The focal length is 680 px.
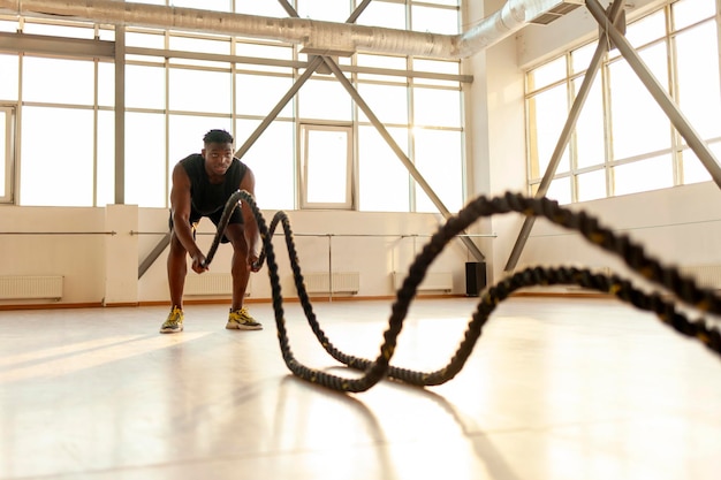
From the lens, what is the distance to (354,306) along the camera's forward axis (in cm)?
823

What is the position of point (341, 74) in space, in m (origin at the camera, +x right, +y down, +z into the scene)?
(-0.28, -2.44, 9.98)

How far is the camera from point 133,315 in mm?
6555

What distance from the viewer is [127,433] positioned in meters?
1.46

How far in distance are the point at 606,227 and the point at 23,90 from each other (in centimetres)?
1027

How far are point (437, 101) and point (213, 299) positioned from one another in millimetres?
5038

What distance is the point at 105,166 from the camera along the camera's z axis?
9.77 m

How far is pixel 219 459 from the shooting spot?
123cm

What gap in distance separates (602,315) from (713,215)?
318cm

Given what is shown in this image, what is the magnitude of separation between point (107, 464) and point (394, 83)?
1060 cm

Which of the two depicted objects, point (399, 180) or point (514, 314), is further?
point (399, 180)

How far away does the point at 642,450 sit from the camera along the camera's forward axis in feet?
4.20

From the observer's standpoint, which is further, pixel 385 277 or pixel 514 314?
pixel 385 277

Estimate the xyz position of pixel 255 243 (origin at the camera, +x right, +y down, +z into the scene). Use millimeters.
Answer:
(-607, 20, 3904)

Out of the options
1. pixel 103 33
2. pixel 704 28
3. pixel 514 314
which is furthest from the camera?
pixel 103 33

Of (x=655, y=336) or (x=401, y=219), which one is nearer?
(x=655, y=336)

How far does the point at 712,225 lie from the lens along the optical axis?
7.80 m

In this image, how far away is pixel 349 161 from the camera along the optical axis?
1101 centimetres

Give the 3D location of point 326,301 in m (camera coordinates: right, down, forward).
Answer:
(-0.51, 0.92, 10.27)

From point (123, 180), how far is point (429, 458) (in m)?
8.74

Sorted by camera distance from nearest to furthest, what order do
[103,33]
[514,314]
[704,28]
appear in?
[514,314] < [704,28] < [103,33]

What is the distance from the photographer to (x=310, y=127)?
1074 cm

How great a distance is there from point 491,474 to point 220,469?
0.46 meters
